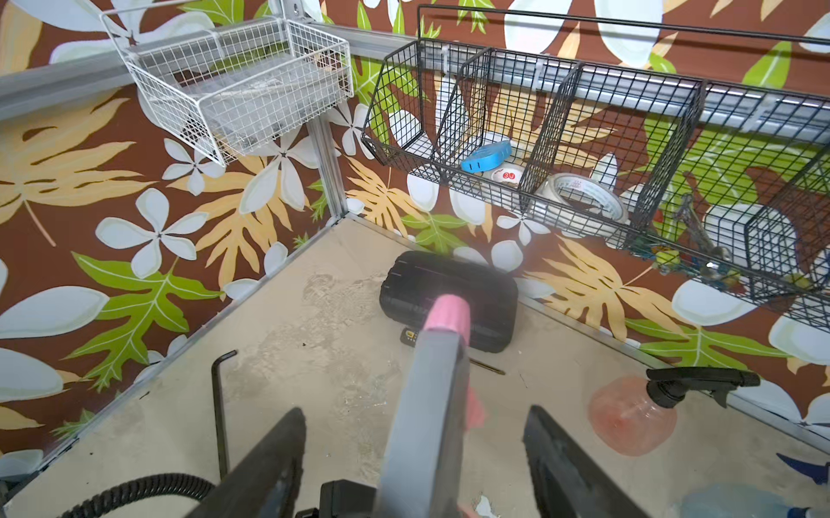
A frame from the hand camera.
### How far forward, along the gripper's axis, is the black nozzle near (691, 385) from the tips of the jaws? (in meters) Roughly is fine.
0.17 meters

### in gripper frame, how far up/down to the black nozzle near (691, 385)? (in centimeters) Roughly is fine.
down by 18 centimeters

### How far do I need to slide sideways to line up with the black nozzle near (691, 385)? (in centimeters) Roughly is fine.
right by 31 centimeters

